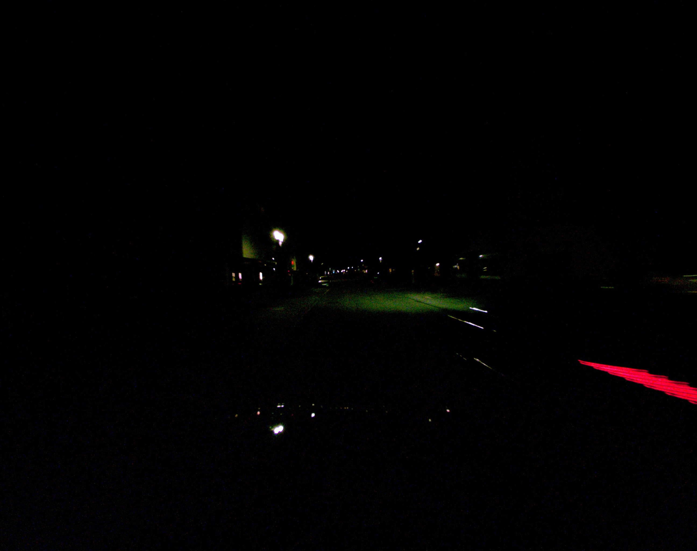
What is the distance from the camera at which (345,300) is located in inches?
631

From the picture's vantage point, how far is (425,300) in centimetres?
1423

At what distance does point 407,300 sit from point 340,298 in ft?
14.3

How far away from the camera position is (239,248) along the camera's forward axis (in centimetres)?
1740

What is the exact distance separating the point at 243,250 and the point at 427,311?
1335cm

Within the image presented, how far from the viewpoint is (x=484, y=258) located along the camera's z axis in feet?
70.8

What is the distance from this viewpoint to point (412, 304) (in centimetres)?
1296

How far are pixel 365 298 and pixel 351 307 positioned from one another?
4406 millimetres

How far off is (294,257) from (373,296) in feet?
69.4

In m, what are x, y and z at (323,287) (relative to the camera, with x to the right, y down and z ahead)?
(-3.54, 1.20, 32.80)

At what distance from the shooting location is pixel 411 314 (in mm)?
10041

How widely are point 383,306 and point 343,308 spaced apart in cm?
210

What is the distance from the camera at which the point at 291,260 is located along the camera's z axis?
110 ft

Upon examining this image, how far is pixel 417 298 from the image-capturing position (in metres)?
15.3

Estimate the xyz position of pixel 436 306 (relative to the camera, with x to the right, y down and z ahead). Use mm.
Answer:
(4217, 1342, 11859)

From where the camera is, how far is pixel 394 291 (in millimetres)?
21289

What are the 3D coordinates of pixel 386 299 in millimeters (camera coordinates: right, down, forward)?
(2377, 1388, 15868)
